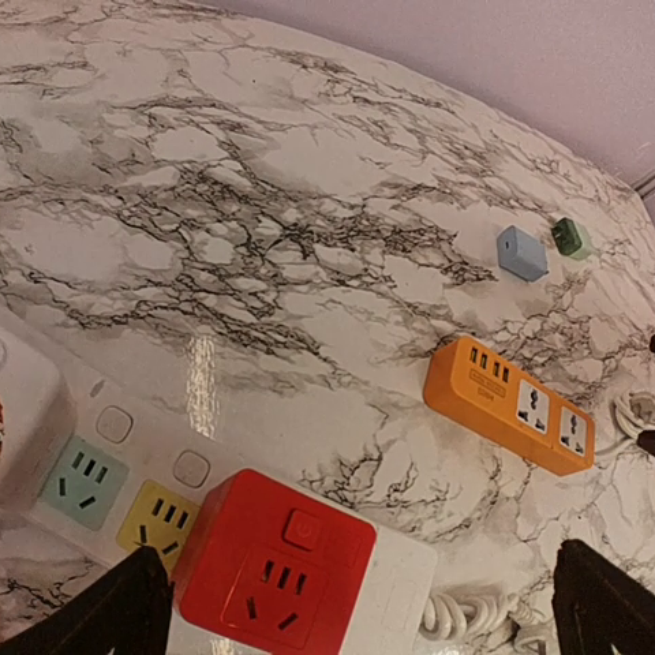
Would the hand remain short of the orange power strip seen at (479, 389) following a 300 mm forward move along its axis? no
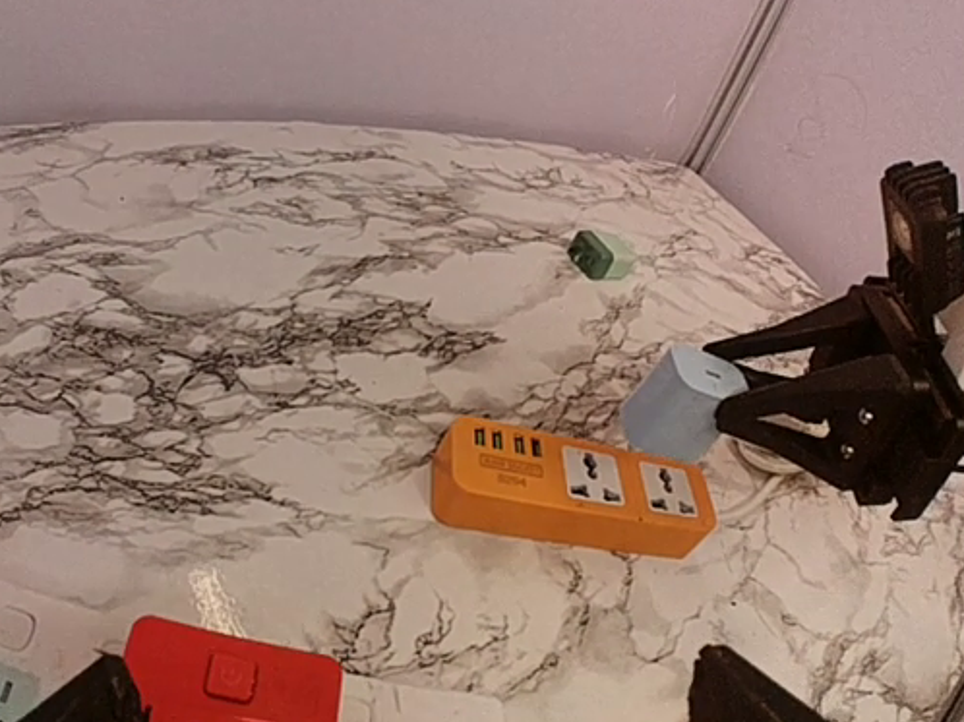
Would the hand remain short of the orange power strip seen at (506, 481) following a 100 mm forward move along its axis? yes
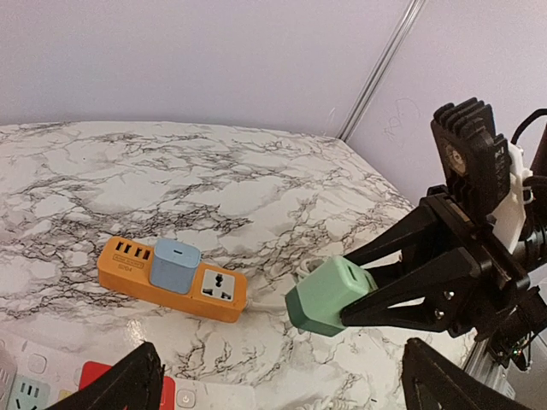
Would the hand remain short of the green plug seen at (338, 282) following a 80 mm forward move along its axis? no
